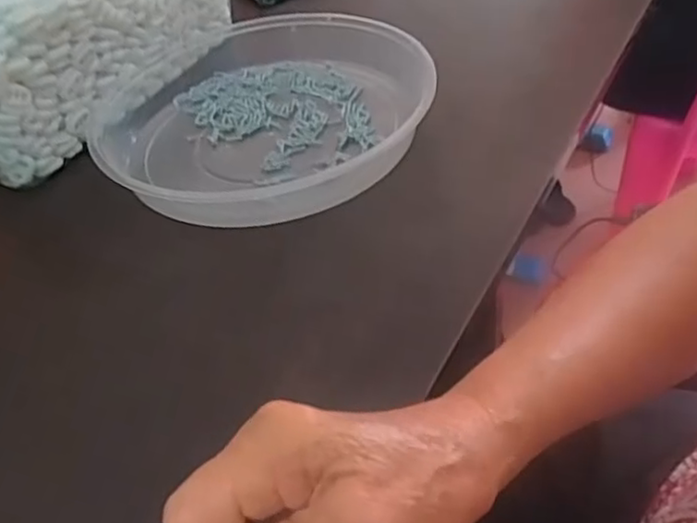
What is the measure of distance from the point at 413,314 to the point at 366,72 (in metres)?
0.256

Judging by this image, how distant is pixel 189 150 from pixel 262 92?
0.082 meters

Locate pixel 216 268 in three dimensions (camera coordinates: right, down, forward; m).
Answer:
(-0.076, 0.004, 0.384)

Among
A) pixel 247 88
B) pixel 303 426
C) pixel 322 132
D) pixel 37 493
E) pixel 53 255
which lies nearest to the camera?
pixel 303 426

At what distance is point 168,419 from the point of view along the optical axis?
13.45 inches

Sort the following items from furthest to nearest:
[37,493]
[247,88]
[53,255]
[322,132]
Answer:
[247,88] > [322,132] > [53,255] > [37,493]

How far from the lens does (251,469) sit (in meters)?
0.203

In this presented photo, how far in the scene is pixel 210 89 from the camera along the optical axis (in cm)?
54.5

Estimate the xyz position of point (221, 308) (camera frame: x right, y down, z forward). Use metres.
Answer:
(-0.070, 0.026, 0.364)

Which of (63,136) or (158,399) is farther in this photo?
(63,136)

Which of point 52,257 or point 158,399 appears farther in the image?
point 52,257

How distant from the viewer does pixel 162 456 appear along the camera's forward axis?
1.095 ft

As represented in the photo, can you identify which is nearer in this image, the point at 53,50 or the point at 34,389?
the point at 34,389

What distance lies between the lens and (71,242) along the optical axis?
1.430 feet

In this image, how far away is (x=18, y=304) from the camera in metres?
0.408

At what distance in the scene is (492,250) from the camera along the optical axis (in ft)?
1.240

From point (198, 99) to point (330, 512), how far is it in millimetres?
412

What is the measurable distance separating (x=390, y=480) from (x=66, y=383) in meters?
0.225

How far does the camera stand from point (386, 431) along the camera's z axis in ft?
0.709

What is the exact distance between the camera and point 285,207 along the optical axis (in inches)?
16.29

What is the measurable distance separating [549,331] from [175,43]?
42.1 centimetres

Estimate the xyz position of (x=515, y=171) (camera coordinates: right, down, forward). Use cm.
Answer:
(10.7, -5.7, 42.9)

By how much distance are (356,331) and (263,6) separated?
1.444 ft
